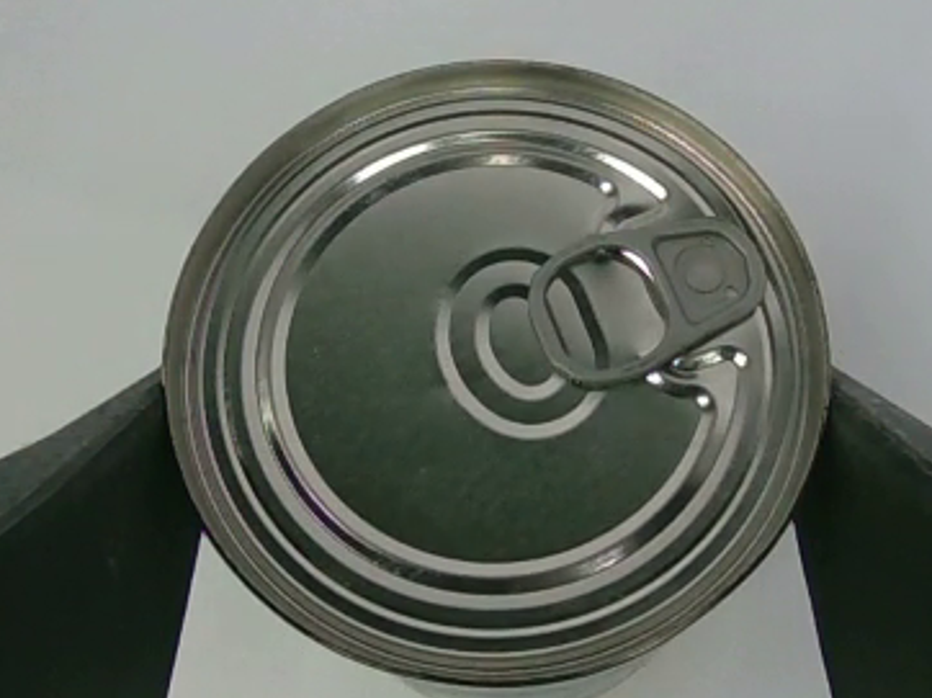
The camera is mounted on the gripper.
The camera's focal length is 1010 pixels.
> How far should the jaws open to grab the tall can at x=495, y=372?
8.1 cm
